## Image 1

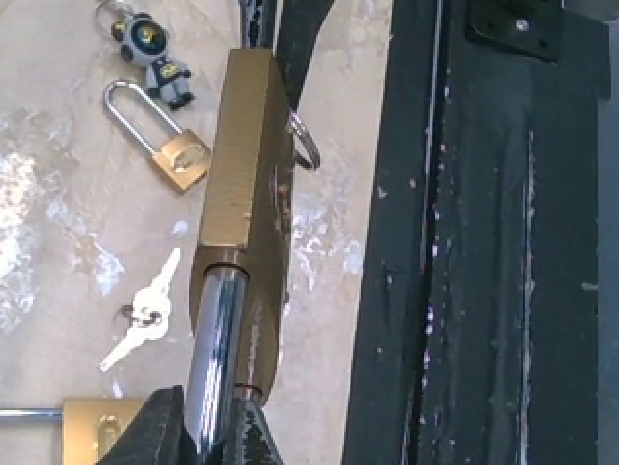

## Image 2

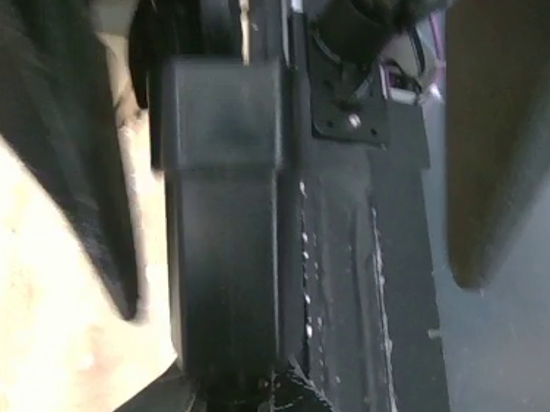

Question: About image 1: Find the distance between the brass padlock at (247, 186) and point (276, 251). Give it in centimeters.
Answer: 2.2 centimeters

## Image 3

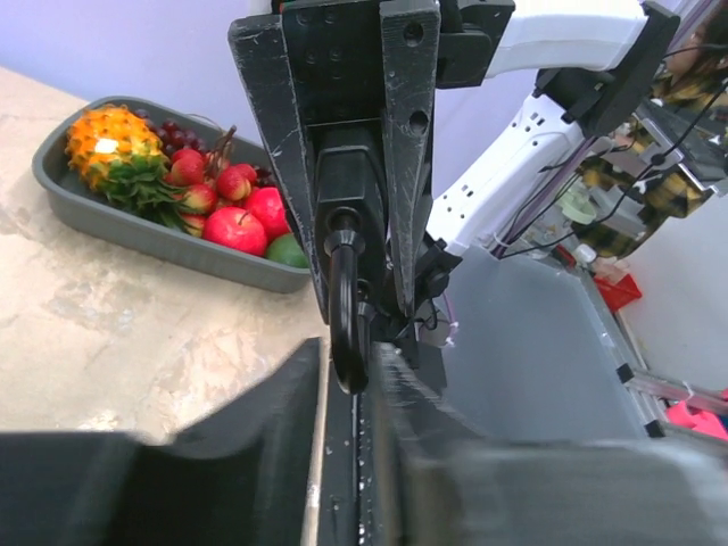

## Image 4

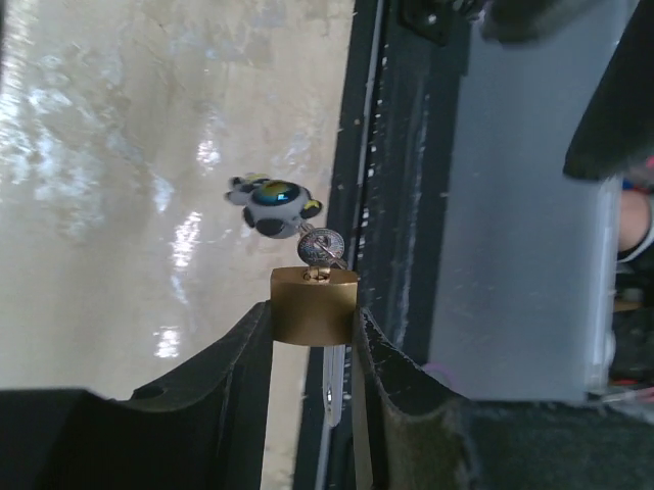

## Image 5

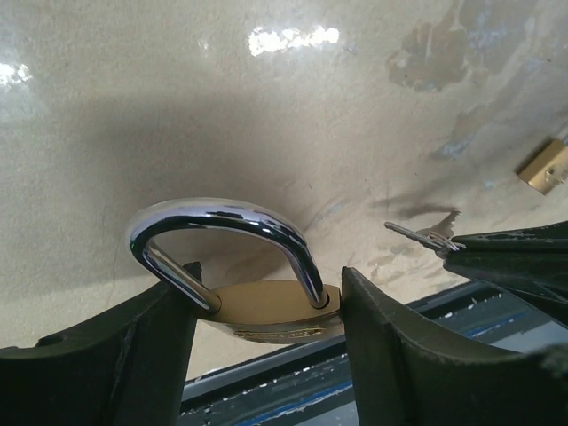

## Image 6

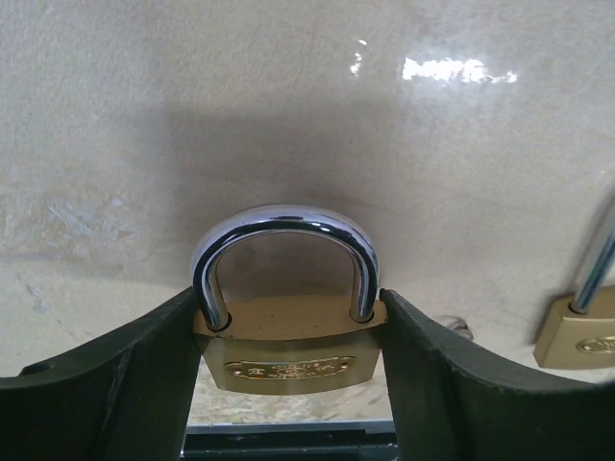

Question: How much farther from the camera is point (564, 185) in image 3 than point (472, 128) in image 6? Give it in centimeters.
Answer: 69.3 centimeters

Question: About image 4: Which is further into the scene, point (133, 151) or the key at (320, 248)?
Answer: point (133, 151)

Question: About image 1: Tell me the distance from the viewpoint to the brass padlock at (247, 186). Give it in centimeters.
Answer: 13.9 centimeters

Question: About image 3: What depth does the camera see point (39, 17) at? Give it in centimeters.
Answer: 64.2 centimeters

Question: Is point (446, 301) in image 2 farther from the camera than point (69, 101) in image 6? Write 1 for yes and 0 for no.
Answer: 1

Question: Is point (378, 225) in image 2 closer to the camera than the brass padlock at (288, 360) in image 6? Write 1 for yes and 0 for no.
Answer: 0

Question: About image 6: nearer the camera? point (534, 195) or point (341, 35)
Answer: point (341, 35)

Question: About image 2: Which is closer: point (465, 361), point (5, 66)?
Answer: point (5, 66)

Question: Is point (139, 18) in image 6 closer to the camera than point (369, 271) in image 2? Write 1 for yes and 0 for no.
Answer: 1

